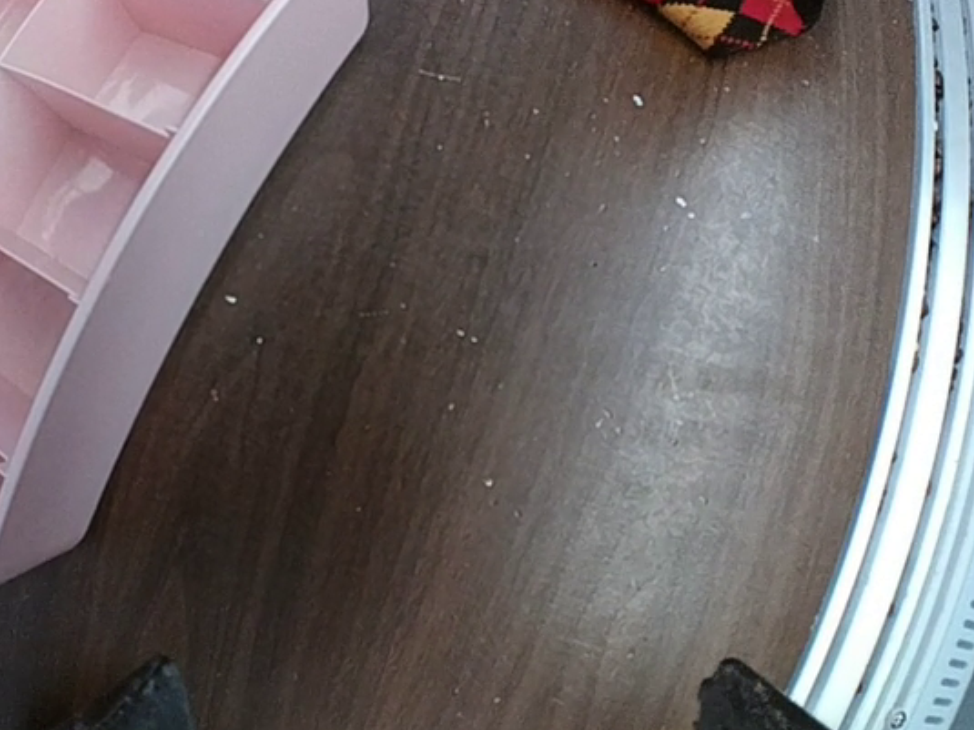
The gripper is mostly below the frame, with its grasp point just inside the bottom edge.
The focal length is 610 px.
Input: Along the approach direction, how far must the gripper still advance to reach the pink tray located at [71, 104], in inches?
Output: 6.2 inches along the approach axis.
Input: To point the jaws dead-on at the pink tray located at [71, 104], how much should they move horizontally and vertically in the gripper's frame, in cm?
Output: Move 14.7 centimetres to the left and 10.7 centimetres up.
